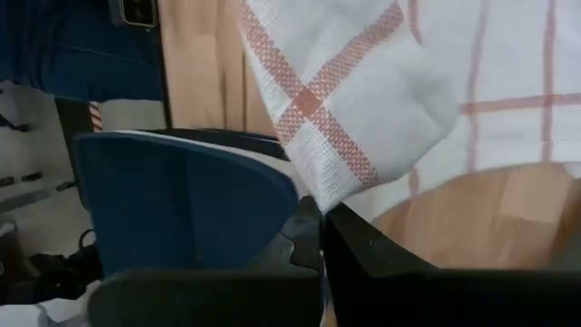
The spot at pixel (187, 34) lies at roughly 14.4 inches from the camera.
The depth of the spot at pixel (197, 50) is 14.4 inches.
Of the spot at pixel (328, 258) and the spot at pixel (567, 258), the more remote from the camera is the spot at pixel (567, 258).
